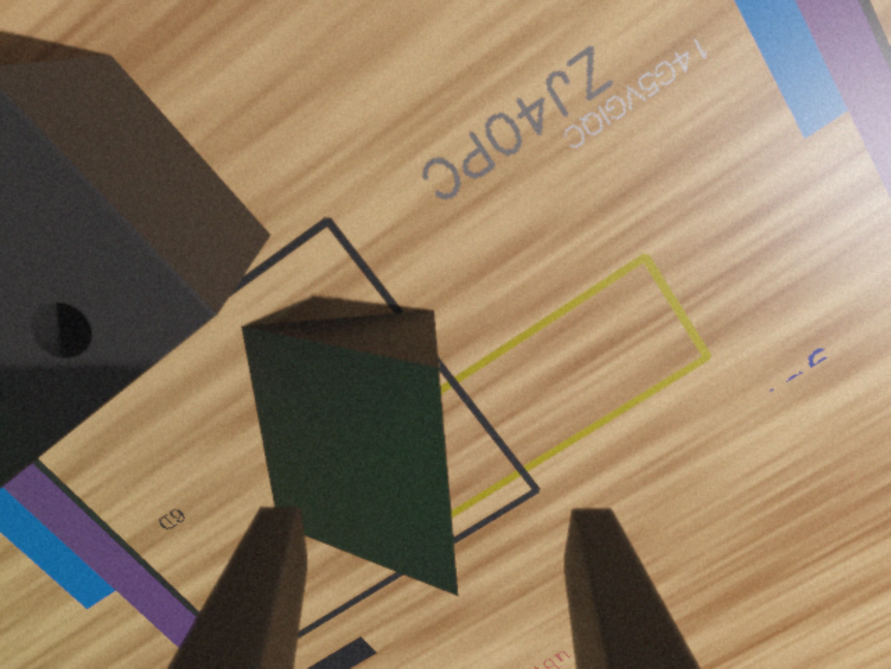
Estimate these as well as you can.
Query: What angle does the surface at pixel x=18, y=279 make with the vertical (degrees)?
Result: 90°.
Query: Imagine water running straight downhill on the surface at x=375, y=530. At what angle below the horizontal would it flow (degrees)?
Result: 36°.
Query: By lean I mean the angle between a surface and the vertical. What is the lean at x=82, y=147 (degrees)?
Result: 0°.
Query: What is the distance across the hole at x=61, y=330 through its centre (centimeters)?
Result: 0.9 centimetres.
